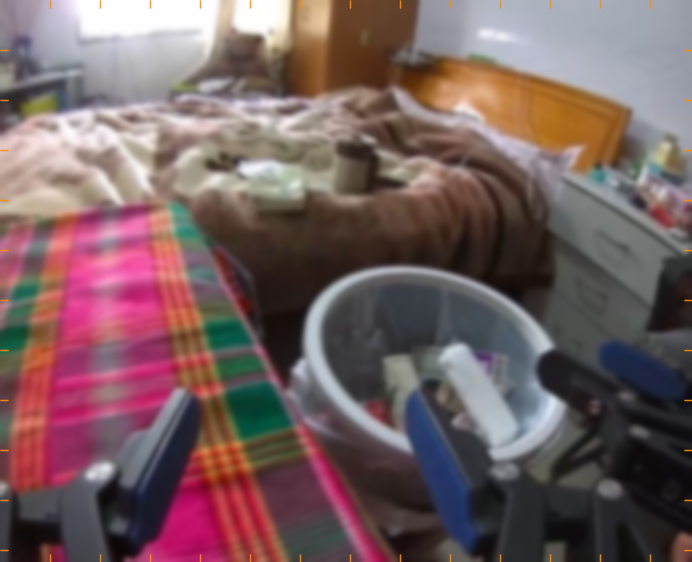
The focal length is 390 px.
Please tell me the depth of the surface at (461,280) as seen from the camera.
41.5 centimetres.
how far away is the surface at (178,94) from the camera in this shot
204.6 centimetres.
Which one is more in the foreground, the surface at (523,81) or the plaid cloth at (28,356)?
The plaid cloth at (28,356).
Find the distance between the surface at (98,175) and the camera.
64.0 centimetres.
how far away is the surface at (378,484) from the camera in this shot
26.0 centimetres.
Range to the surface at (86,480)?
6.2 centimetres.
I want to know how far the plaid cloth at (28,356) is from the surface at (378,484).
29.5 centimetres.
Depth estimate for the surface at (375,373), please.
34.0 centimetres.
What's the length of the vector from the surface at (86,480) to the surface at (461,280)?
40.1 centimetres.
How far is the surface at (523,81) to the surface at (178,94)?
194.4 centimetres.
